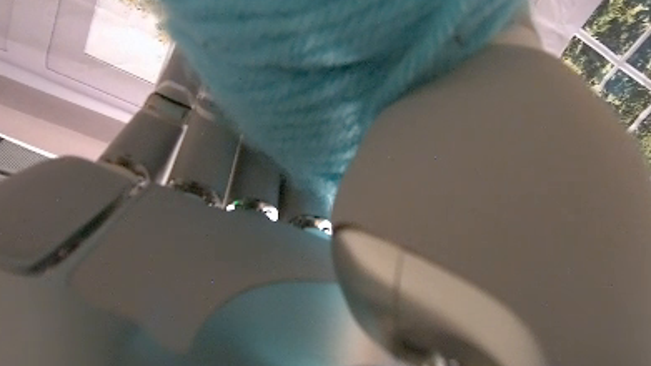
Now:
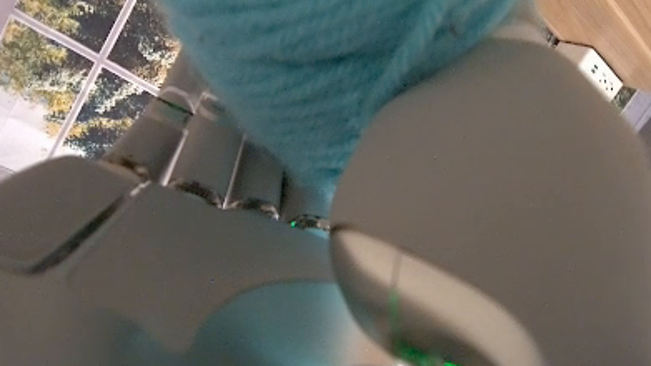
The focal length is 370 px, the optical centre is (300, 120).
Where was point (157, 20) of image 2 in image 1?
out of view
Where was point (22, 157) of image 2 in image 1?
[142, 64]
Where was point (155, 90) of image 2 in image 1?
out of view
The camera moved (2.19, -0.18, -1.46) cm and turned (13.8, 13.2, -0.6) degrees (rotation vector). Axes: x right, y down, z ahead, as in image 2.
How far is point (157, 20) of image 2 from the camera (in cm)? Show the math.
Match in image 1: out of view, so can't triangulate
Estimated depth ≈ 54.6 cm
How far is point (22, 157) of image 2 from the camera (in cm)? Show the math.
Match in image 1: (142, 64)
Lens distortion: small
Without the rotation = (142, 64) rotated by (-13.8, -13.2, 0.6) degrees = (30, 150)
Disparity in x = 30 − 22 = 8 px, too small to triangulate
Estimated depth ≈ 55.1 cm
